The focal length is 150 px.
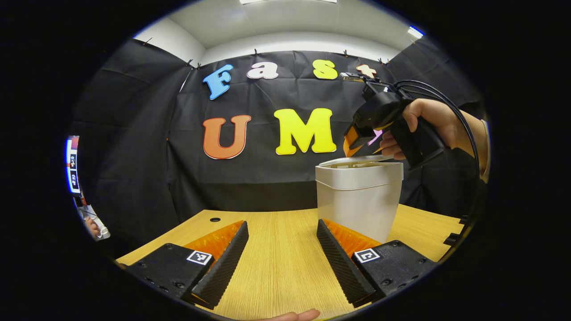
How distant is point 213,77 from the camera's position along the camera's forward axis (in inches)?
28.76

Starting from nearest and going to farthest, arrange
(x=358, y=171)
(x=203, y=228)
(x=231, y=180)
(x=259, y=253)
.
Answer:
1. (x=358, y=171)
2. (x=259, y=253)
3. (x=203, y=228)
4. (x=231, y=180)

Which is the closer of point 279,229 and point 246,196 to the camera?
point 279,229

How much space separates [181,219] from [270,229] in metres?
0.59

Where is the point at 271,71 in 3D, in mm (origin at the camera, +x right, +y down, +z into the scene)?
(-85, -710, 774)

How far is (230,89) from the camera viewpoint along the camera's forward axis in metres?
0.75

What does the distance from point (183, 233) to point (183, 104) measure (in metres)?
0.82

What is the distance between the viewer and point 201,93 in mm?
726

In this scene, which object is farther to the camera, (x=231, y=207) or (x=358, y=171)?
(x=231, y=207)

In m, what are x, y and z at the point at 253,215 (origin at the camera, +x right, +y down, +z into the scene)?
(-0.157, 0.299, 0.671)

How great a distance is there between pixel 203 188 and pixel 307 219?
57.5 cm

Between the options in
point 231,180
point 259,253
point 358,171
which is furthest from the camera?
point 231,180

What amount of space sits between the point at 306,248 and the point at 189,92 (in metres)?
1.13

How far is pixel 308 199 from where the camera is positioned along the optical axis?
75.0cm

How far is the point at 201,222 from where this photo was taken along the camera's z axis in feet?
1.75

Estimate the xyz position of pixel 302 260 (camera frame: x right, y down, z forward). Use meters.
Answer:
(0.050, 0.293, 0.295)

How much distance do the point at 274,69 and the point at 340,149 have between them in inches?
29.43

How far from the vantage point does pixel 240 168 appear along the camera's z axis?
719 millimetres

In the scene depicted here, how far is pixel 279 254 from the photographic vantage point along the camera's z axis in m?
0.33

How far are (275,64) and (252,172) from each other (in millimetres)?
856

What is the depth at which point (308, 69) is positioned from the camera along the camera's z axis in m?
0.78

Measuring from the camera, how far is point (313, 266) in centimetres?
26.4

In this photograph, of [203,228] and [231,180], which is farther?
[231,180]
